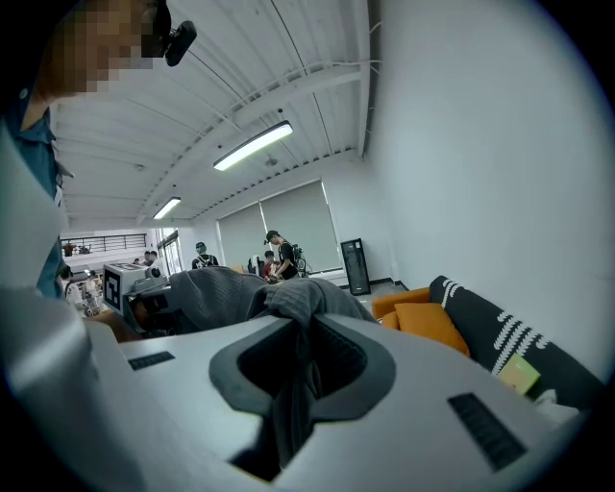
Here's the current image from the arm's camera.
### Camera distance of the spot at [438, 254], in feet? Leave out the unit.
3.5

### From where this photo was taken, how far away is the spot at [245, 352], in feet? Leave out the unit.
0.2

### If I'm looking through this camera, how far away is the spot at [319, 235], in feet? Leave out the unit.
10.5

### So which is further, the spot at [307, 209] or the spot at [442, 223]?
spot at [307, 209]

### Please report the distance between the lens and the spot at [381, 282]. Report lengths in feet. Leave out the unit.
8.9

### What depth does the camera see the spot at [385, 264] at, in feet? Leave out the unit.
8.8

